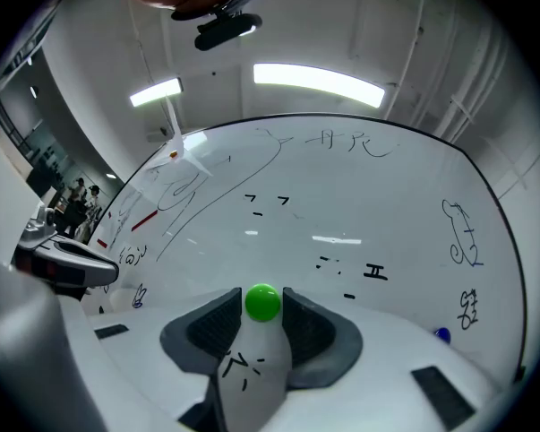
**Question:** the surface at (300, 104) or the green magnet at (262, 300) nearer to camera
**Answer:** The green magnet at (262, 300) is closer.

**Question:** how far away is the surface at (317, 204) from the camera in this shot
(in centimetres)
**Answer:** 15.4 cm, roughly.

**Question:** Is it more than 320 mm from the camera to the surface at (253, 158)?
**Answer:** no

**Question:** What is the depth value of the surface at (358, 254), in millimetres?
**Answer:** About 113 mm from the camera.

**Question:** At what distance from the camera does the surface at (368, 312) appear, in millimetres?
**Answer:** Approximately 87 mm.

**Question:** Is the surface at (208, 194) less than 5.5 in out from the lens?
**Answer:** no

